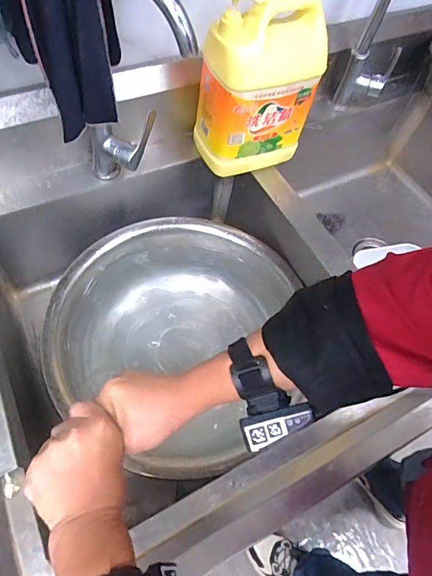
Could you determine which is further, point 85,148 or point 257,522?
point 85,148

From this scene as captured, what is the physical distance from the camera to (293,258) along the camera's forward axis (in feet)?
2.74

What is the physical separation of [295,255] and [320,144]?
0.45m

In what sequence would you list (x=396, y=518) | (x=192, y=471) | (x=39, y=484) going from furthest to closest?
(x=396, y=518) → (x=192, y=471) → (x=39, y=484)

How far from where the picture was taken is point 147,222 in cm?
85.9

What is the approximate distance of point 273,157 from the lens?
80.8cm

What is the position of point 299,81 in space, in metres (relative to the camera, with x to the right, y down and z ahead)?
(0.136, -0.338, 0.667)

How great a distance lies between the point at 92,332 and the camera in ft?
2.56

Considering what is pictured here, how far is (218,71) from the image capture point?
0.64 meters

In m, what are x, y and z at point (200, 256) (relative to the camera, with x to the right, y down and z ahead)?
(-0.034, -0.069, 0.892)

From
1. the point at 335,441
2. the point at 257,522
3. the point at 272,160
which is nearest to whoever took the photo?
the point at 257,522

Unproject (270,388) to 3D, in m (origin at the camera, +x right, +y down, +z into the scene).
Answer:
(0.050, 0.092, 0.405)

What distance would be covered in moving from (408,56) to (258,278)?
2.300ft

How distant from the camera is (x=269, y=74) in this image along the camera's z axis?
2.050ft

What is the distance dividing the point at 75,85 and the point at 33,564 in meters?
0.60

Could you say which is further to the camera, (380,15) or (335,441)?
(380,15)

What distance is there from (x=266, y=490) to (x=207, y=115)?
578mm

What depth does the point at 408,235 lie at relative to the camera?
1163 millimetres

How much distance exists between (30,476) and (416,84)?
3.787ft

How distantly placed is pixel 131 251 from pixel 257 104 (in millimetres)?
376

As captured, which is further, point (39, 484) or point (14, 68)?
point (14, 68)

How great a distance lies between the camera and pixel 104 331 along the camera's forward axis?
0.80 metres

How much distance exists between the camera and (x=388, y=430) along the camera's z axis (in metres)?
0.58
